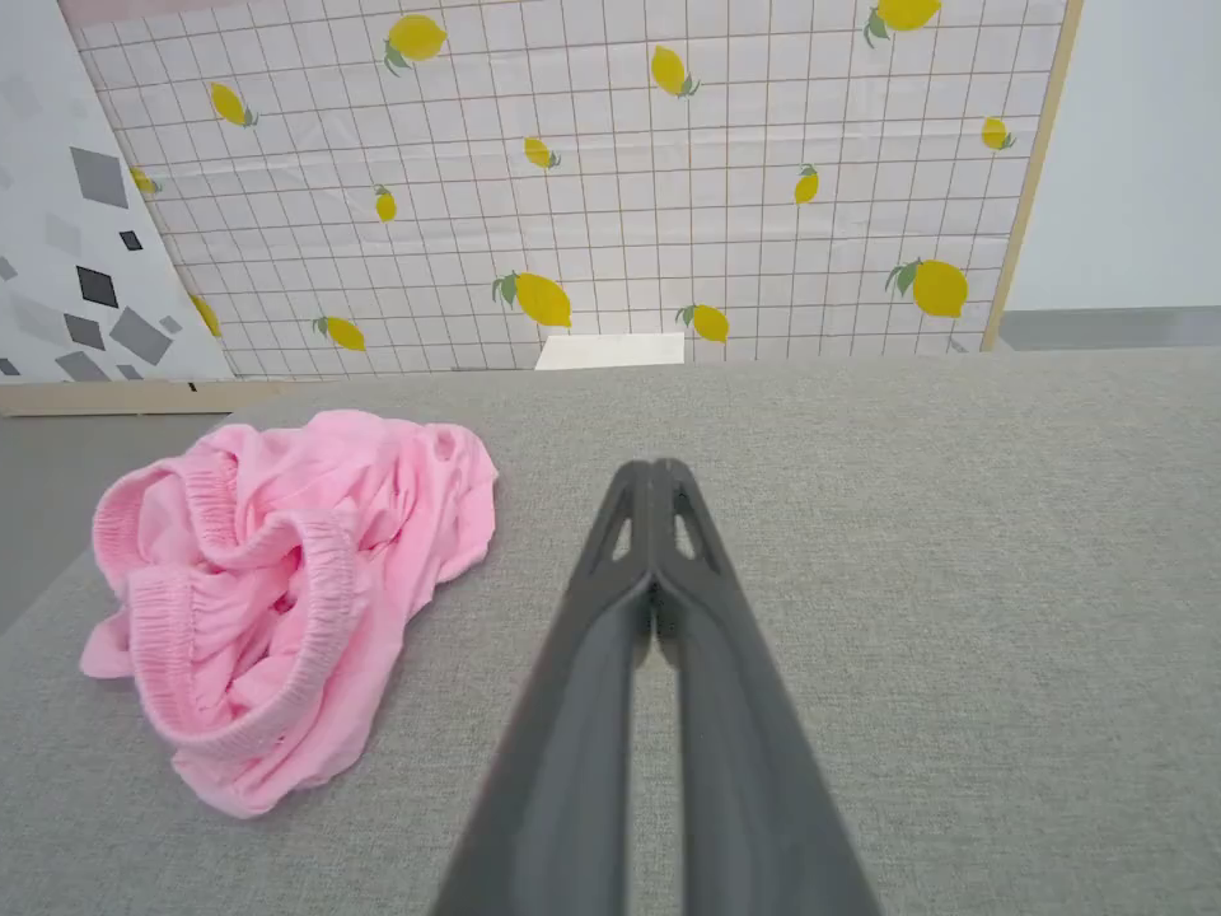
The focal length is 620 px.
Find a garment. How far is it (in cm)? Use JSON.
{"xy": [280, 538], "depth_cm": 22.4}
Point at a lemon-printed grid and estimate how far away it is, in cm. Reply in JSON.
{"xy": [664, 224], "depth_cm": 86.8}
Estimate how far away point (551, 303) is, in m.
0.952
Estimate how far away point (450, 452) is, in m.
0.339
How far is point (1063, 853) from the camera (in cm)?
18.4
